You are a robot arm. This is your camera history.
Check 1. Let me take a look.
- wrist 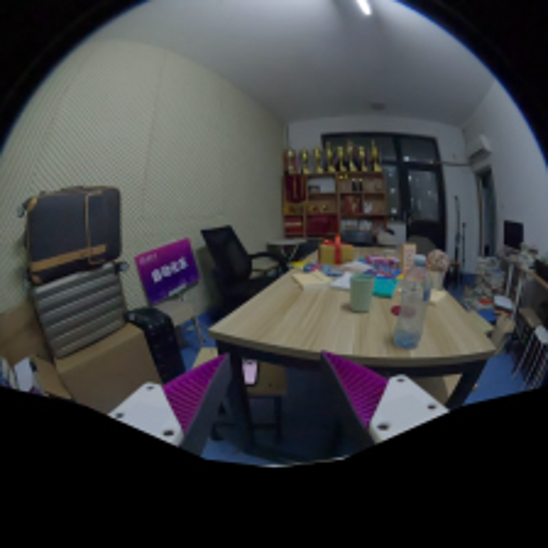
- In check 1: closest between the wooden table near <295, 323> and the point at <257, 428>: The wooden table near <295, 323>
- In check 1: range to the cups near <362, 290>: 0.64 m
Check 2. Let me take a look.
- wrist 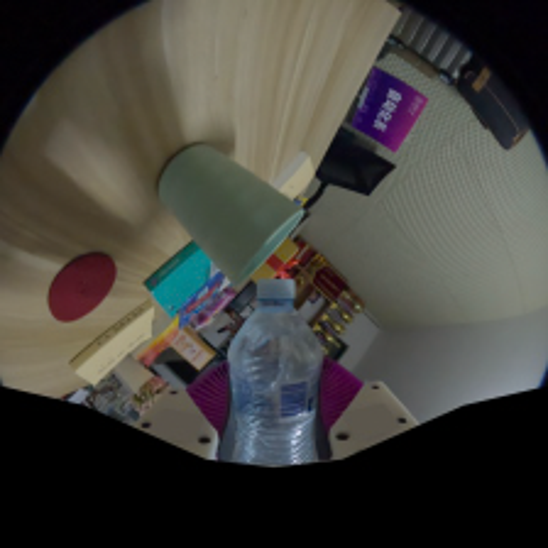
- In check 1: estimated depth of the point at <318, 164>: 3.39 m
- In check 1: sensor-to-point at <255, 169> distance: 2.79 m
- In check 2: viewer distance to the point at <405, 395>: 2.01 m
